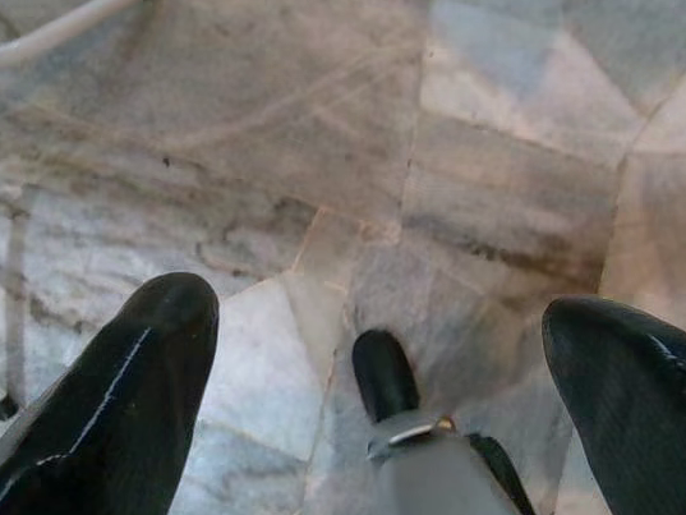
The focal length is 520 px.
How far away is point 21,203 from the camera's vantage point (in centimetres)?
68.5

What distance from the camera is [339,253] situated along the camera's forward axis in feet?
2.168

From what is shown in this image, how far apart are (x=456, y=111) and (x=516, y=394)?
36.9 cm

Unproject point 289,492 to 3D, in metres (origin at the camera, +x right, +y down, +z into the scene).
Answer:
(-0.068, 0.298, 0.643)

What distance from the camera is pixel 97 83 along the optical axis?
69.0 centimetres

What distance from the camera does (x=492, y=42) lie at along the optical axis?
0.676m

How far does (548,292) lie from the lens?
648 mm

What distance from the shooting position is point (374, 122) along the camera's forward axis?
672 mm

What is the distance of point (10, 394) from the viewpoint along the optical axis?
664 mm

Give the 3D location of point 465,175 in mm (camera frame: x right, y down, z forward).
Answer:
(157, -105, 663)

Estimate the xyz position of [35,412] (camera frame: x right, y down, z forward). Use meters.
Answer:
(-0.037, 0.019, 0.061)

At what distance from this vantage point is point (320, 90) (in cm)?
67.9

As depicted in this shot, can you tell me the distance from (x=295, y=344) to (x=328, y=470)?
165 millimetres

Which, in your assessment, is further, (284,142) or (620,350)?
(284,142)

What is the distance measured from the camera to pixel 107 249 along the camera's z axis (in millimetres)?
674

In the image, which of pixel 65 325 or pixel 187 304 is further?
pixel 65 325

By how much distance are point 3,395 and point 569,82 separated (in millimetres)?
823

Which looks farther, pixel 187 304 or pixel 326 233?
pixel 326 233

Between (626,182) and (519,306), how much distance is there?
0.213 m

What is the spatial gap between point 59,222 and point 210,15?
1.109 ft

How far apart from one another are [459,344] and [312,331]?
0.613 feet
